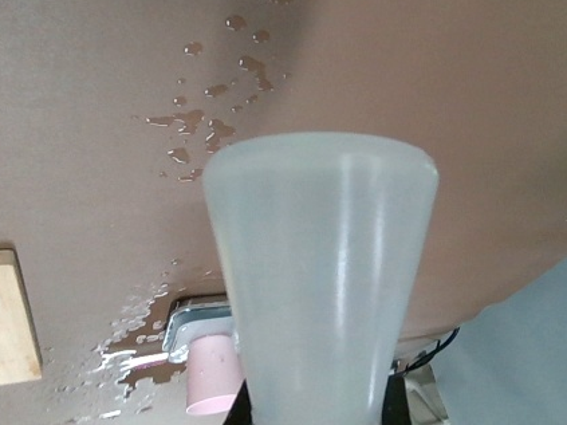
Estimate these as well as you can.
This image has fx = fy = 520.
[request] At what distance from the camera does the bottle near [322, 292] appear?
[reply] 0.118 m
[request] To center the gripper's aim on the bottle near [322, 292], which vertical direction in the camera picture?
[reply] Up
